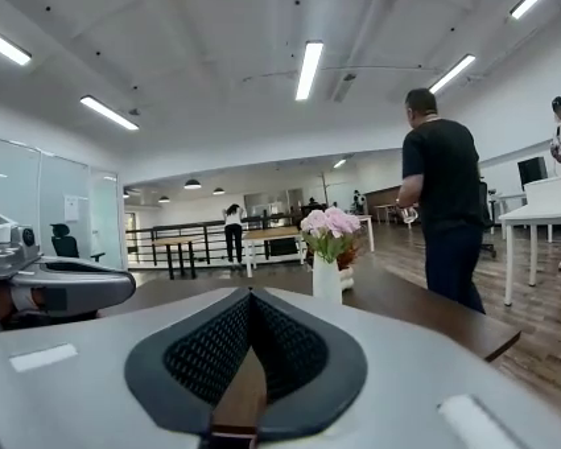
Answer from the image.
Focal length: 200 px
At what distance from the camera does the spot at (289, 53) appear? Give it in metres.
2.47 m
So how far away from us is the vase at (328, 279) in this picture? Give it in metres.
0.50 m
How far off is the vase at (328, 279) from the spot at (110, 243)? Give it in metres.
4.58 m
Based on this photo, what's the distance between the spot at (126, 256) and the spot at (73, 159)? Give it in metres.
2.36 m
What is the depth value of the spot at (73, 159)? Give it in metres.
2.31 m
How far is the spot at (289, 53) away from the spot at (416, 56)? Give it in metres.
2.30 m
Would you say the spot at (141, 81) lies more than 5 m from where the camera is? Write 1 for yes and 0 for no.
0
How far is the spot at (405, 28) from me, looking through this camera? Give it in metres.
1.85 m
